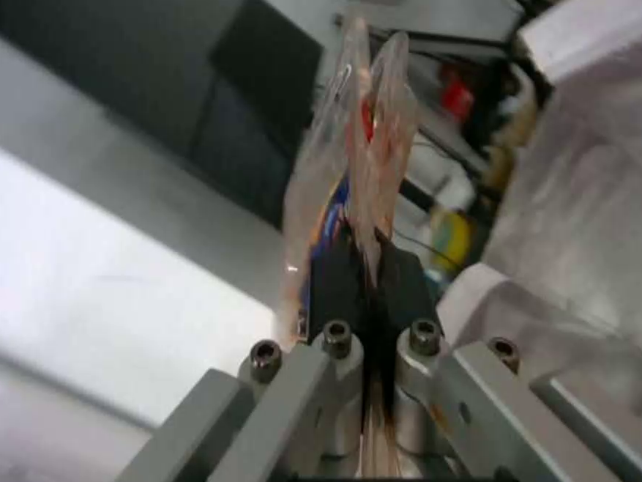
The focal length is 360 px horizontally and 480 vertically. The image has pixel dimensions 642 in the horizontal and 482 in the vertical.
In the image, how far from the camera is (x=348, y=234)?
136mm

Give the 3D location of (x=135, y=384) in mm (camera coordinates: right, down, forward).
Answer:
(-482, 280, 926)

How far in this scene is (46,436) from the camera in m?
1.046

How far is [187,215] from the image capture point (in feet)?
2.738

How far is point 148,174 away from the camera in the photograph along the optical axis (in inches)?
33.09

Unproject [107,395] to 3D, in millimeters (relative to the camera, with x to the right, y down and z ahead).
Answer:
(-572, 311, 955)

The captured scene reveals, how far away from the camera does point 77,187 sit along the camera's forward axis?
0.735 m

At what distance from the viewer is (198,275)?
77.3cm

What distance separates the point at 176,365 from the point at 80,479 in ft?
1.976

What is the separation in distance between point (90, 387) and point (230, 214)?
0.512 metres

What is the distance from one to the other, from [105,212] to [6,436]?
0.752 meters

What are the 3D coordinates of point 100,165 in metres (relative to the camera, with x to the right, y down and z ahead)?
(-0.484, -0.123, 0.786)

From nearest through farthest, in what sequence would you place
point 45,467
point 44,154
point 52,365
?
1. point 44,154
2. point 52,365
3. point 45,467

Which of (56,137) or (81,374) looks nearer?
(56,137)

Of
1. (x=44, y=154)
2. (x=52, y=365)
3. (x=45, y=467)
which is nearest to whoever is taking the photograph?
(x=44, y=154)

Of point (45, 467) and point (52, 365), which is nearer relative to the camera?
point (52, 365)

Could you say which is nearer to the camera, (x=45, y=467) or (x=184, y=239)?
(x=184, y=239)

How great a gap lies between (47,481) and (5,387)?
1.194 feet

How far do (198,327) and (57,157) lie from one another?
15.43 inches

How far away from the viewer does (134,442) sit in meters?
1.040

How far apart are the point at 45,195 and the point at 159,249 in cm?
21.2

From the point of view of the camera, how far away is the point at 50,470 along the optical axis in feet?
3.694

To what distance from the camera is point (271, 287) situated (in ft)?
2.841
